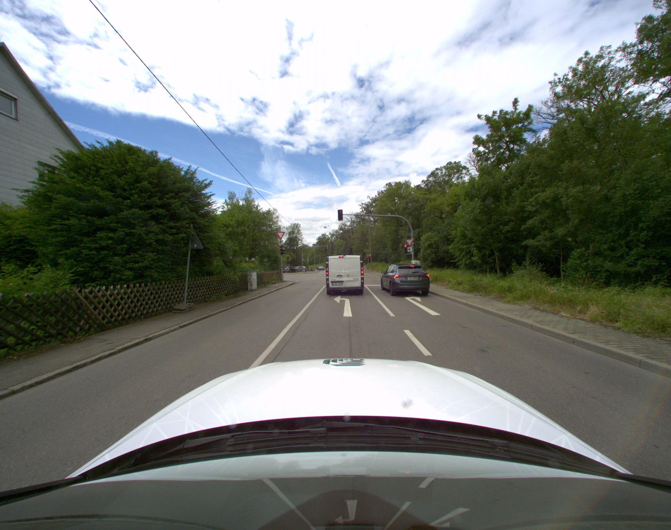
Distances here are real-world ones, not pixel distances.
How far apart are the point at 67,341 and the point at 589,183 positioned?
1795 cm

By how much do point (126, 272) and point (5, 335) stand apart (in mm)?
2469

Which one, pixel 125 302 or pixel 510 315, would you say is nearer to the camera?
pixel 510 315

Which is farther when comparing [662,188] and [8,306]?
[662,188]

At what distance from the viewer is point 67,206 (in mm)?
6730

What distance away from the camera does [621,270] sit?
928cm

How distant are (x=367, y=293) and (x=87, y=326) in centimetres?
975

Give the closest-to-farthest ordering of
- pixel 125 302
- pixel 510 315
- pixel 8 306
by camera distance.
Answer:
pixel 8 306 < pixel 510 315 < pixel 125 302

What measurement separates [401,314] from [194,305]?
728 cm

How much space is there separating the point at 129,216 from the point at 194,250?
2743 millimetres

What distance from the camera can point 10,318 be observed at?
435 centimetres

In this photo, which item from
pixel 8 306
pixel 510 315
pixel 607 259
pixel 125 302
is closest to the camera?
pixel 8 306

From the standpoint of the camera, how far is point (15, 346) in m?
4.56

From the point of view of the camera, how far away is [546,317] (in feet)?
19.8

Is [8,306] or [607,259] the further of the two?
[607,259]

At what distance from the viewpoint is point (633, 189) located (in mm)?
9170

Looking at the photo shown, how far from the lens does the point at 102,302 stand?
6.07 m

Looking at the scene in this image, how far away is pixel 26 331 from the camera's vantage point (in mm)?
4994

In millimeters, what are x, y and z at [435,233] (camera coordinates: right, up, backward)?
(9978, 3100, -26415)

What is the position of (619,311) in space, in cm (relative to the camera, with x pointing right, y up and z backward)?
(576, -97, -517)

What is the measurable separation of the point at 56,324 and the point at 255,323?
13.2 feet

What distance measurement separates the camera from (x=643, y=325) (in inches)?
186

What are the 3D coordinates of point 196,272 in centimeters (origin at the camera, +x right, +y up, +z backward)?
(-676, -43, -1183)
